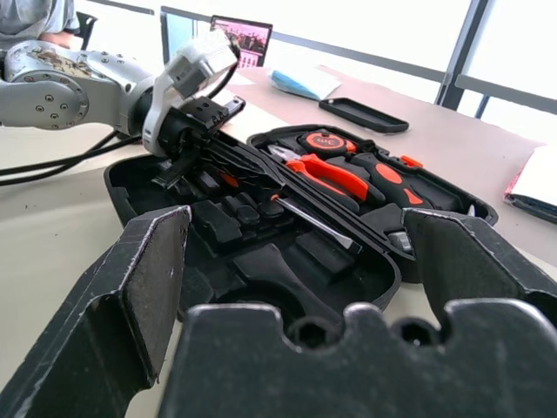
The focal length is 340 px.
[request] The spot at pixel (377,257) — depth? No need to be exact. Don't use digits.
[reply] twenty-four centimetres
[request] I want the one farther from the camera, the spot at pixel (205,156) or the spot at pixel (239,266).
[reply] the spot at pixel (205,156)
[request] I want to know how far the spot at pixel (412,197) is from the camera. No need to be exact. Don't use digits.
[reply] thirty-two centimetres
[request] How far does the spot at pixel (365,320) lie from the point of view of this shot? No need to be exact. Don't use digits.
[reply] five centimetres
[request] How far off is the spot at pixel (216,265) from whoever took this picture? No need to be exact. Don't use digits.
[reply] twenty-four centimetres
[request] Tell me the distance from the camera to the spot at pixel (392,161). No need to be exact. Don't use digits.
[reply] thirty-seven centimetres
